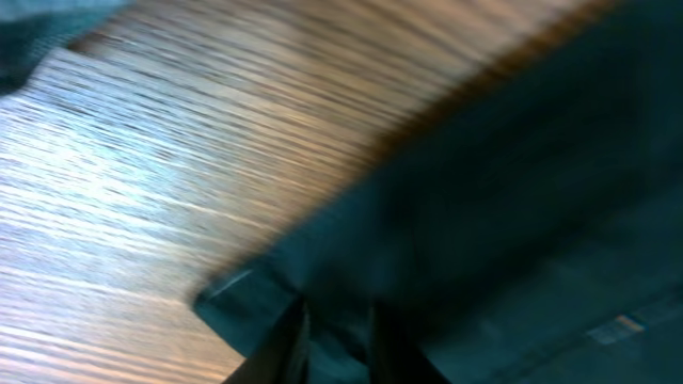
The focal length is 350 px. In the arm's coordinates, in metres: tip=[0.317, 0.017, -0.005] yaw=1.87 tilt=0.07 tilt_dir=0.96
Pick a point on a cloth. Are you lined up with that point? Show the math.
Cloth: at (506, 233)
Going straight down, the gripper lands at: (337, 295)
Gap right in the picture ≈ 0.044 m
Gap up in the picture ≈ 0.022 m
Picture right, in the arm's axes = (cos(yaw), sin(yaw)) = (cos(1.87), sin(1.87)) = (-0.295, 0.956)
Picture up, in the arm's axes = (-sin(yaw), cos(yaw)) = (-0.956, -0.295)
Move = gap right * picture right + gap up * picture up = 0.044 * (-0.295, 0.956) + 0.022 * (-0.956, -0.295) = (-0.034, 0.036) m
Target = tip + move = (0.317, 0.017) + (-0.034, 0.036) = (0.283, 0.053) m
Distance to move = sqrt((-0.034)^2 + 0.036^2) = 0.050 m
Lined up (within 0.02 m)? 0.050 >= 0.02, so no
